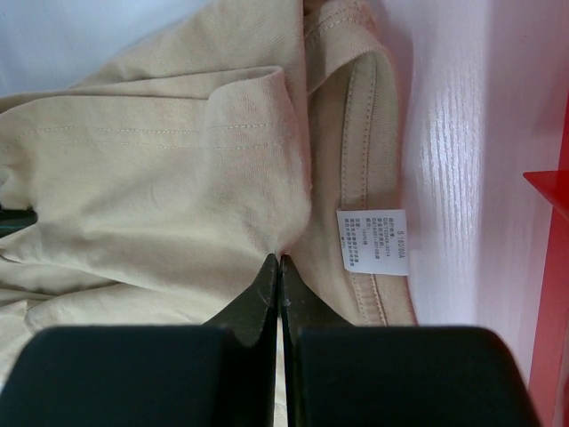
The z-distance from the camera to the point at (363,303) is 16.8 cm.
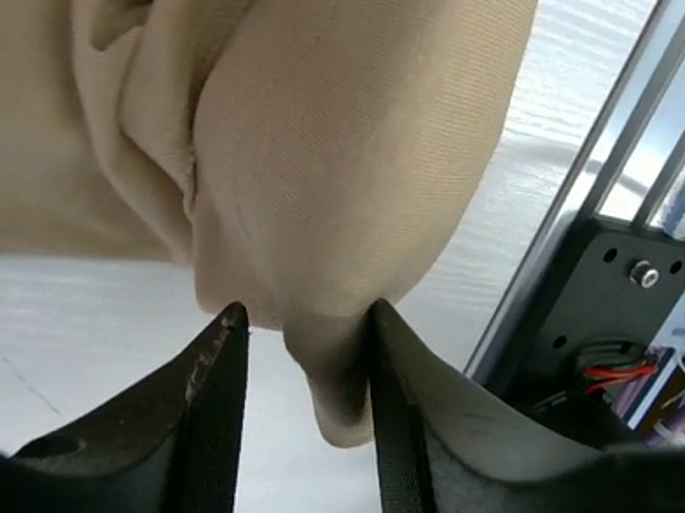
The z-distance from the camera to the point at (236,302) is 15.2 cm.
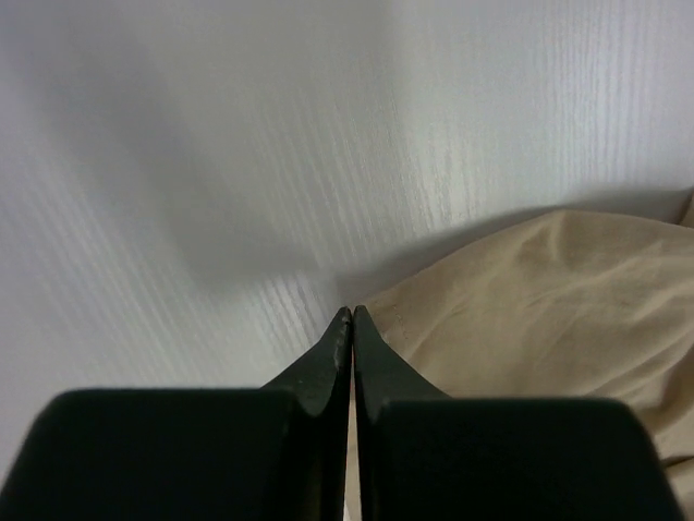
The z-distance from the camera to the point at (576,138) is 16.3 cm.
